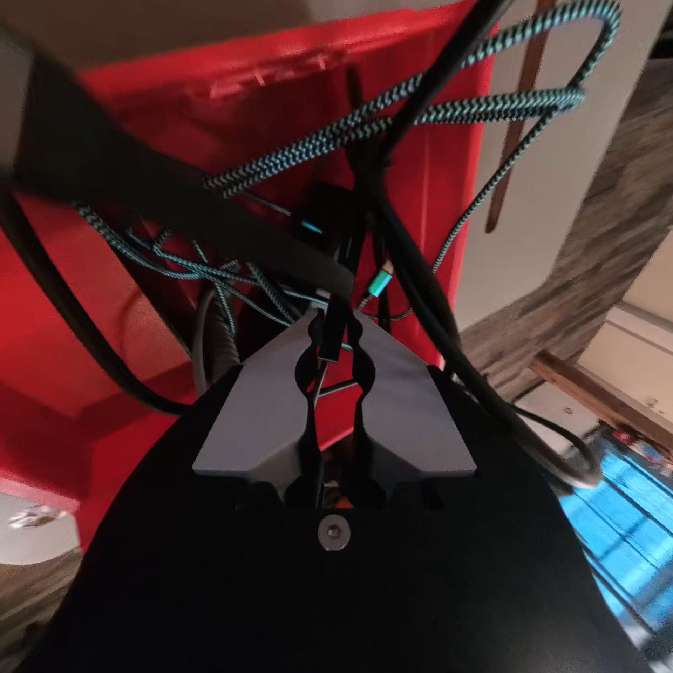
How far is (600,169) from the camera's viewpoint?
1.579m

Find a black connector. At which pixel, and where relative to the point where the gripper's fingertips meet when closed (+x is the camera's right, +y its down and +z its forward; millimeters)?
(332, 338), offset (-2, 15, -26)

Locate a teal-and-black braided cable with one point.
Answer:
(380, 127)

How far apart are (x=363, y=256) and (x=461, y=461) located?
16.4 cm

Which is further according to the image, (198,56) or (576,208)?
(576,208)

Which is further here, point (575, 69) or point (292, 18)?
point (575, 69)

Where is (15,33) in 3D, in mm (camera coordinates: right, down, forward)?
(-126, -119, 111)

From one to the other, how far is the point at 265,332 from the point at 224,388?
12.5cm

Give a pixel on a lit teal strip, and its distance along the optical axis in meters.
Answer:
(312, 227), 0.158 meters

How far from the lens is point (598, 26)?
230 mm

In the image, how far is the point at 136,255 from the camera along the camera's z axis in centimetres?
11.4

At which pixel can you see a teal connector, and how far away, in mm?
[379, 284], 164 mm

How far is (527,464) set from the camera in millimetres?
65

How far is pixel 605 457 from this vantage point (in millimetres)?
3846

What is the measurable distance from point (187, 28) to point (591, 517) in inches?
223.28

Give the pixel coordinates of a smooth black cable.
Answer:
(411,262)

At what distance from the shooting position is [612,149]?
1.519m

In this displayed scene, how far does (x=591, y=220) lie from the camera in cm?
187.4

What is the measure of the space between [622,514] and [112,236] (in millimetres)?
5765

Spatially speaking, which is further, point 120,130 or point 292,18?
point 292,18

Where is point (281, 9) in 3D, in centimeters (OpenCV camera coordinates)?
(-2.8, -16.3, 14.1)

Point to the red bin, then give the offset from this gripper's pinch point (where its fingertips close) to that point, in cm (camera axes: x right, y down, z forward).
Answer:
[255, 120], offset (-4.6, -10.9, 0.6)

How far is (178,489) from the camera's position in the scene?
6.1 centimetres
